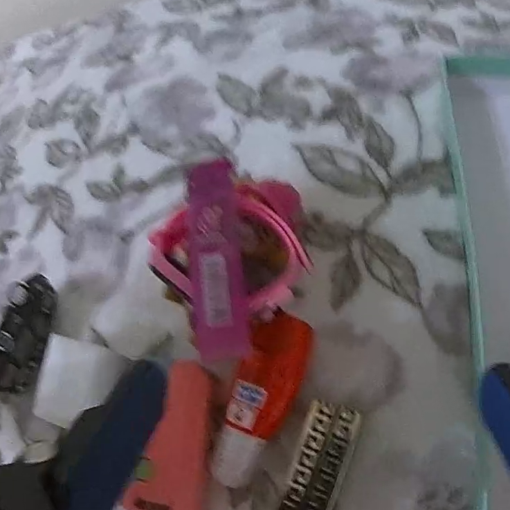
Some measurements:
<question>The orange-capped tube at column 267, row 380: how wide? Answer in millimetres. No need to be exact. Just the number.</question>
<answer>24</answer>
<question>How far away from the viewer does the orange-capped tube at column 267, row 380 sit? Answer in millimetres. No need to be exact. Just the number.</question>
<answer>161</answer>
